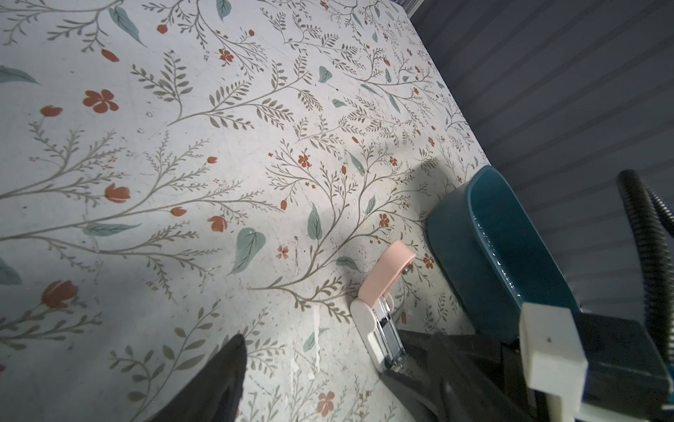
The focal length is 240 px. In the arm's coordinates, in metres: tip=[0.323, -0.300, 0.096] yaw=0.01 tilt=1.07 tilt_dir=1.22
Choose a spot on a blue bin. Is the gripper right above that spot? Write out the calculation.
Blue bin: at (483, 271)
Going straight down, the gripper lands at: (267, 349)
Offset right in the image ≈ 0.201 m
Offset up in the image ≈ 0.062 m
Image right, in the arm's axes = (cos(yaw), sin(yaw)) = (cos(0.01), sin(0.01)) = (1.000, 0.010)
Image up, in the arm's axes = (-sin(yaw), cos(yaw)) = (-0.010, 1.000)
Move = offset right * image right + offset up * image up = 0.201 * (1.000, 0.010) + 0.062 * (-0.010, 1.000) = (0.200, 0.064) m
New position = tip + move = (0.323, -0.300) + (0.200, 0.064) = (0.523, -0.236) m
Distance to move = sqrt(0.200^2 + 0.064^2) = 0.210 m
Lined up (within 0.02 m)? 0.210 >= 0.02, so no
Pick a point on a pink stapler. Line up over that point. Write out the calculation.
Pink stapler: at (373, 305)
Going straight down, the gripper lands at: (267, 349)
Offset right in the image ≈ 0.068 m
Offset up in the image ≈ 0.026 m
Image right, in the arm's axes = (cos(yaw), sin(yaw)) = (cos(0.01), sin(0.01)) = (1.000, 0.010)
Image up, in the arm's axes = (-sin(yaw), cos(yaw)) = (-0.010, 1.000)
Move = offset right * image right + offset up * image up = 0.068 * (1.000, 0.010) + 0.026 * (-0.010, 1.000) = (0.068, 0.027) m
New position = tip + move = (0.323, -0.300) + (0.068, 0.027) = (0.391, -0.273) m
Distance to move = sqrt(0.068^2 + 0.027^2) = 0.073 m
Lined up before the move (within 0.02 m)? 0.073 >= 0.02, so no
